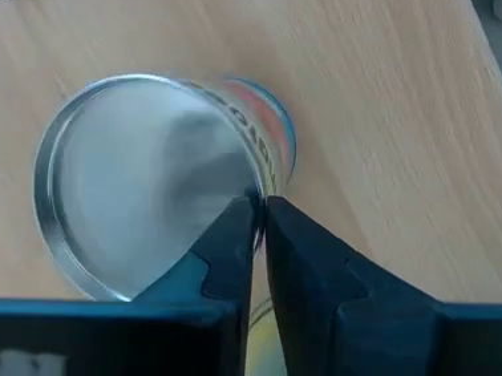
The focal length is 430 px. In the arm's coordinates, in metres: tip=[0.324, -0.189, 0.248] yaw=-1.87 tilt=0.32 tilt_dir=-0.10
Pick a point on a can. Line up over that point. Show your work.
Can: pixel (161, 145)
Spot straight below the gripper: (251, 172)
Offset right in the image ~ -0.026 m
Offset up in the image ~ 0.018 m
Image right, in the arm's axes = (cos(yaw), sin(yaw)) = (cos(-1.87), sin(-1.87)) = (-0.295, -0.956)
Image up, in the arm's axes = (-sin(yaw), cos(yaw)) = (0.956, -0.295)
Move = offset right * image right + offset up * image up = -0.026 * (-0.295, -0.956) + 0.018 * (0.956, -0.295) = (0.025, 0.020) m
Goal = tip + move = (0.324, -0.189) + (0.025, 0.020) = (0.349, -0.169) m
Distance to move = sqrt(0.025**2 + 0.020**2) = 0.032 m
Lined up already (within 0.02 m)? 0.032 >= 0.02, so no
